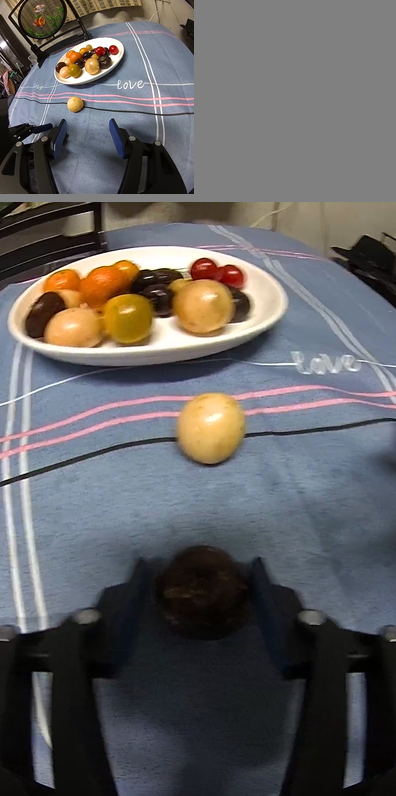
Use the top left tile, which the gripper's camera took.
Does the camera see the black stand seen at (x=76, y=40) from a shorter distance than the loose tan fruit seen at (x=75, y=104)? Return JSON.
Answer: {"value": false}
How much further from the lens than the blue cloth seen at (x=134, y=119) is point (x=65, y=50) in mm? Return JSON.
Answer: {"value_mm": 276}
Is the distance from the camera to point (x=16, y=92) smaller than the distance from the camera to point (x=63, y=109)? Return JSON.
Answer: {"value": false}
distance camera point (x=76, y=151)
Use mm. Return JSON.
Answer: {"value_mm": 165}
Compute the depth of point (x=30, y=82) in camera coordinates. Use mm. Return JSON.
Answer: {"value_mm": 412}
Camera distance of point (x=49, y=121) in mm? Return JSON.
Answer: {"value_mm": 235}
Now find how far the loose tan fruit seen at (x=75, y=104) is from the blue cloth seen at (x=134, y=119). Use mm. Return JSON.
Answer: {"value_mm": 130}
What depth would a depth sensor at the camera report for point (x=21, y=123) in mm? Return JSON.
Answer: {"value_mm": 268}
